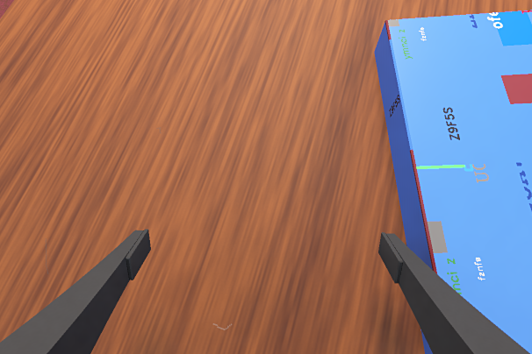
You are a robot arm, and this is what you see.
- Is the box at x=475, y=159 left or right of the gripper, and by how much? Reply in plain English.
- Approximately 0.092 m to the right.
- The box - up or down from the gripper's centerline in the wrist image? Reply in plain English.
- Up from the camera's view.
- side-to-side offset of pixel x=118, y=205 from fingertips
Reply in plain English.
- Maybe 0.080 m to the left.
- Report the depth value at the box. Reply in plain English.
- Roughly 0.137 m.
- Robot self-check: advance 0.1 m in gripper direction; still short of pixel x=85, y=131?
- nope
